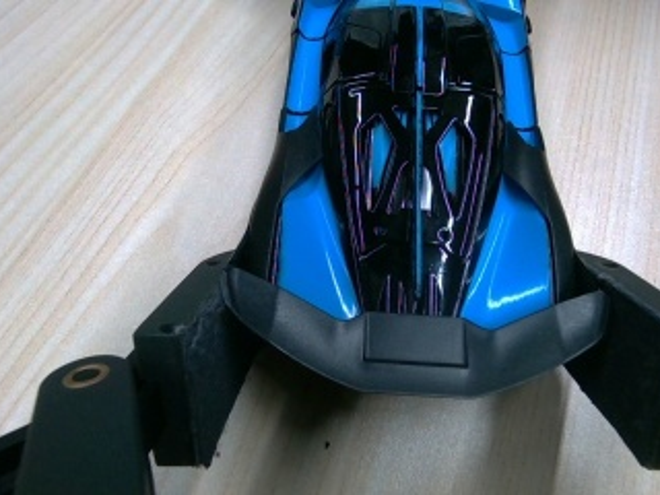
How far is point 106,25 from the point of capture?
0.522ft

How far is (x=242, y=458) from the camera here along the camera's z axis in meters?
0.098

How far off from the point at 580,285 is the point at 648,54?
11.7 cm

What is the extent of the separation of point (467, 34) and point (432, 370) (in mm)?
68

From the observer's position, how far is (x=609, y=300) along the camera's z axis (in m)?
0.071

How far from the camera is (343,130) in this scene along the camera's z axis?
0.276 feet

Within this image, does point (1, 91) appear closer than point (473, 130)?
No

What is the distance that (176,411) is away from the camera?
2.68 inches

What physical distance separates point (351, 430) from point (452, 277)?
47mm

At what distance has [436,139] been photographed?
0.266 ft

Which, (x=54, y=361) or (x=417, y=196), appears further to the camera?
(x=54, y=361)

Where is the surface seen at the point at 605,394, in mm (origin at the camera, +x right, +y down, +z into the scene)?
(48, 26, 74)

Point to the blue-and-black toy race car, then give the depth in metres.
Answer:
[413, 176], 0.079 metres

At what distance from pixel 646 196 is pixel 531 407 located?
71 millimetres

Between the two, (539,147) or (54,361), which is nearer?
(539,147)

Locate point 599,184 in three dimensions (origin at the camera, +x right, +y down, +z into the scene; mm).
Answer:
(78, -18, 123)

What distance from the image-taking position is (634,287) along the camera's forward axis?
0.070 meters

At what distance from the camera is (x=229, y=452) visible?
0.099 meters
